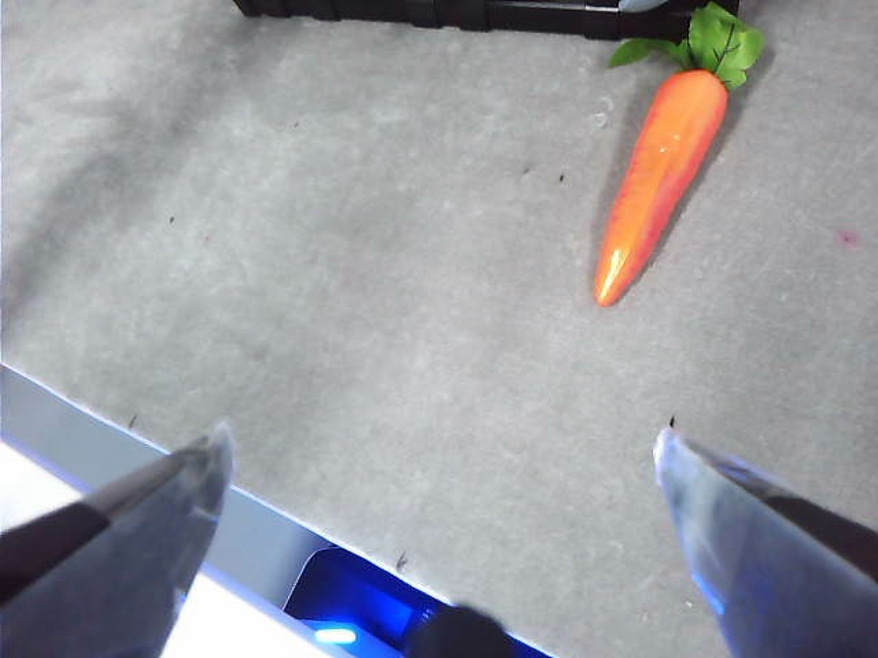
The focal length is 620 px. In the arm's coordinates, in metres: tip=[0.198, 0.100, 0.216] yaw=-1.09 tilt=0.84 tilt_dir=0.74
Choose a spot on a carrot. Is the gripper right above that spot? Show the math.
Carrot: pixel (683, 119)
Where the gripper would land: (556, 542)
Offset right in the image: about 0.088 m
Offset up in the image: about 0.212 m
Image right, in the arm's axes = (cos(yaw), sin(yaw)) = (cos(-1.09), sin(-1.09)) = (0.462, -0.887)
Image up, in the arm's axes = (-sin(yaw), cos(yaw)) = (0.887, 0.462)
Move = offset right * image right + offset up * image up = 0.088 * (0.462, -0.887) + 0.212 * (0.887, 0.462) = (0.229, 0.020) m
Goal = tip + move = (0.198, 0.100) + (0.229, 0.020) = (0.427, 0.120) m
Length of the move = sqrt(0.229^2 + 0.020^2) = 0.230 m
Lined up (within 0.02 m)? 0.230 >= 0.02, so no
